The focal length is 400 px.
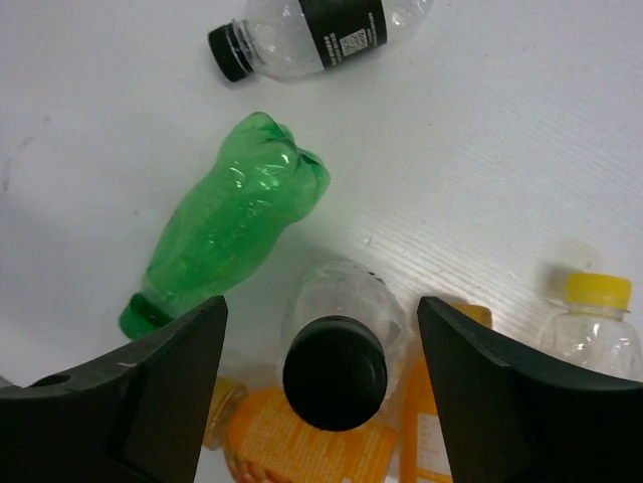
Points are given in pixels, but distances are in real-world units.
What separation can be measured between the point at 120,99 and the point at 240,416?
0.221 m

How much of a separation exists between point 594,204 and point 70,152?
35.2 centimetres

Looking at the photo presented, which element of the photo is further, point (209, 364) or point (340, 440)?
point (340, 440)

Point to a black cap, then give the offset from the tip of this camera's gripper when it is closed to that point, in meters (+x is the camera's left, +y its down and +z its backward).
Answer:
(334, 371), offset (-0.004, 0.010, 0.047)

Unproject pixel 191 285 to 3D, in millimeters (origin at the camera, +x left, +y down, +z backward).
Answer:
(74, 22, -216)

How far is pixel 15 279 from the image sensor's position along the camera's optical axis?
0.877 ft

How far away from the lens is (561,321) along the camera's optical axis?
240 mm

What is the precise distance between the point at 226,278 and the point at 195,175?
85mm

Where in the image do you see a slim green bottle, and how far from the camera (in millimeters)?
(226, 236), 205 millimeters

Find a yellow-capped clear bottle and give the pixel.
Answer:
(593, 322)

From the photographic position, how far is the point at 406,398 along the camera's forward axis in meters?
0.221

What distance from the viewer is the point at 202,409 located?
0.393ft

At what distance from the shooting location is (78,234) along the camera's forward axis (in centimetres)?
26.6

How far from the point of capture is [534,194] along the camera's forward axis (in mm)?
256

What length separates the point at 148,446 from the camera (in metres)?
0.084

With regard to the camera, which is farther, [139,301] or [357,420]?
[139,301]

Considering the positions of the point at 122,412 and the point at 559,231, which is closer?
the point at 122,412

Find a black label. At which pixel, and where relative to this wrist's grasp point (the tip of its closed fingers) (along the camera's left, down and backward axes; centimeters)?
(347, 22), offset (-1.3, -14.4, -6.6)

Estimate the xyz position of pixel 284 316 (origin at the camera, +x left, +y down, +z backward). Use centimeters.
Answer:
(2.7, 4.7, -25.9)

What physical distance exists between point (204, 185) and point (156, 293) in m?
0.068

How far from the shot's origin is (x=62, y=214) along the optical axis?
267mm
